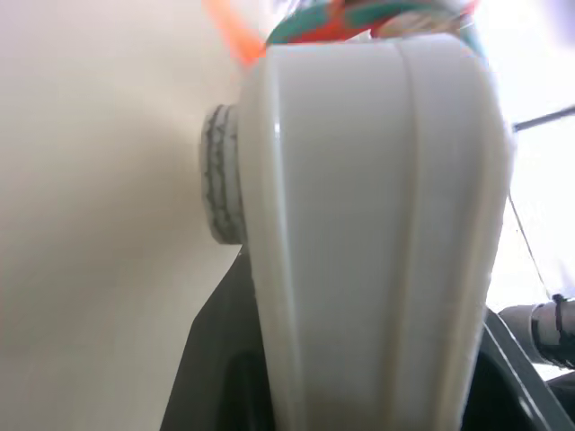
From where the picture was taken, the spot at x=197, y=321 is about 65 millimetres away.
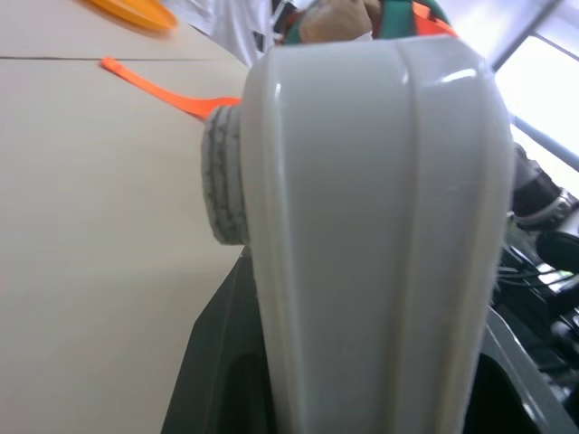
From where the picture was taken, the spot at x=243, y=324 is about 64 millimetres away.
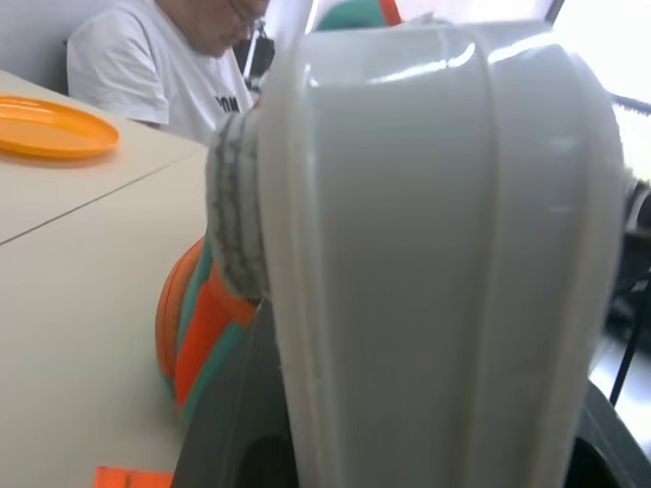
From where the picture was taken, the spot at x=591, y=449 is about 65 millimetres away.
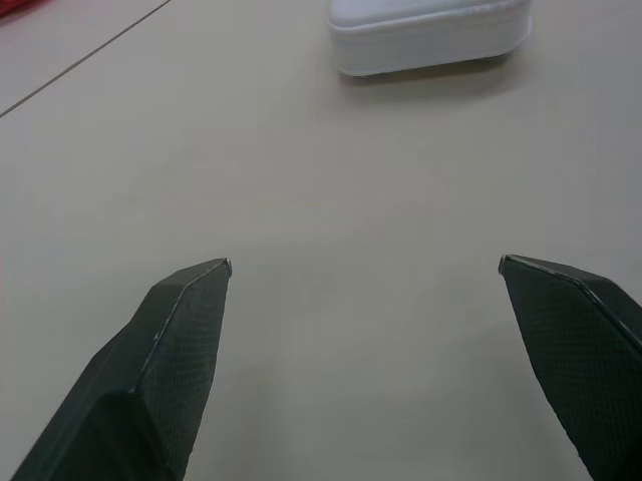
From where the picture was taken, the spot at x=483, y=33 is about 151 millimetres away.
